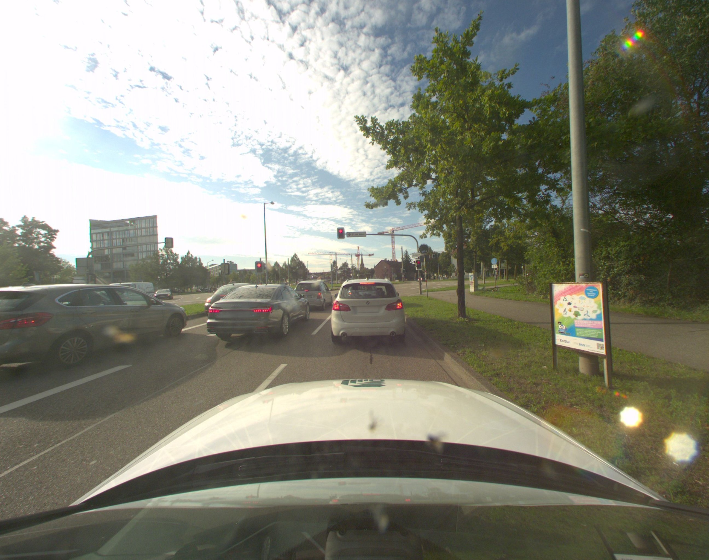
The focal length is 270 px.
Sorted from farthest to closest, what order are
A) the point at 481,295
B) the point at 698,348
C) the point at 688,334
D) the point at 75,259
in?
the point at 75,259
the point at 481,295
the point at 688,334
the point at 698,348

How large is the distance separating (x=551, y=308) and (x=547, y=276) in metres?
9.47

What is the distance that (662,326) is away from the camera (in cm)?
574

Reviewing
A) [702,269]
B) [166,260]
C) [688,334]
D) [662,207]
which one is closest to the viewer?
[688,334]

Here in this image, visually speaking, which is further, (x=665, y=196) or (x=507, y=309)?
(x=507, y=309)

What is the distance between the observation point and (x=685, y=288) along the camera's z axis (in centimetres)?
670

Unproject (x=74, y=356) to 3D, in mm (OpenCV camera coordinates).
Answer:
(-5345, 1449, 4981)

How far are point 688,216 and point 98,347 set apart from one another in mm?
14549

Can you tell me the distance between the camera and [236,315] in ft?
21.4

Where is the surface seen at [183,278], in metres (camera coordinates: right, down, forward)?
(-47.18, -0.06, 71.07)

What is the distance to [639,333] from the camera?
5419 millimetres

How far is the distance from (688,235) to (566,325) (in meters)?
6.56

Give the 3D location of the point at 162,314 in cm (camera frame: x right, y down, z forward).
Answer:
(-536, 97, 721)

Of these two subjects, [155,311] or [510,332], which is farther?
[155,311]

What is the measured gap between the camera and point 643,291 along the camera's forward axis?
773 cm

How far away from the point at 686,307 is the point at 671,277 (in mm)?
787

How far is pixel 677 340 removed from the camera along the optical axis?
481cm

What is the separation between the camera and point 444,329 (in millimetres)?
6642

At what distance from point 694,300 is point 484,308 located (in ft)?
17.7

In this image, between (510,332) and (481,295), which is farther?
(481,295)

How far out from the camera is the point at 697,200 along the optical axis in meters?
7.52

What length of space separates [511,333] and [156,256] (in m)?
82.8

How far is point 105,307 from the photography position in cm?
571
